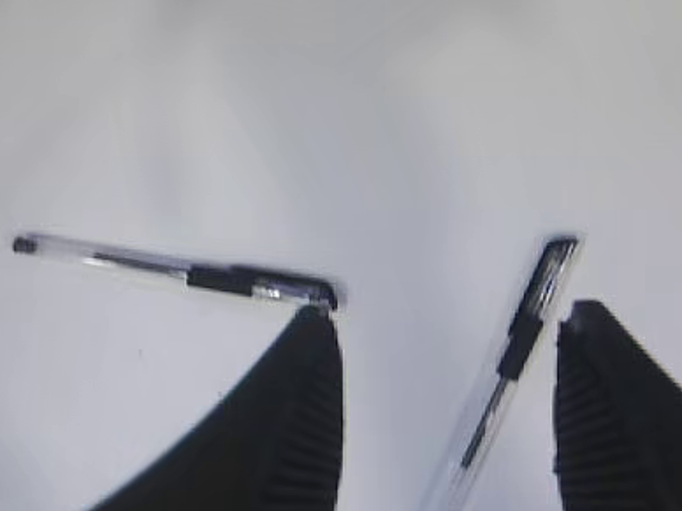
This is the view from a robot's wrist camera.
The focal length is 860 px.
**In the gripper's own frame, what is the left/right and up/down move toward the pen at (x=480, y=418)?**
1.9 cm right; 19.3 cm down

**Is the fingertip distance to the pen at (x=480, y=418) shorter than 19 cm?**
No

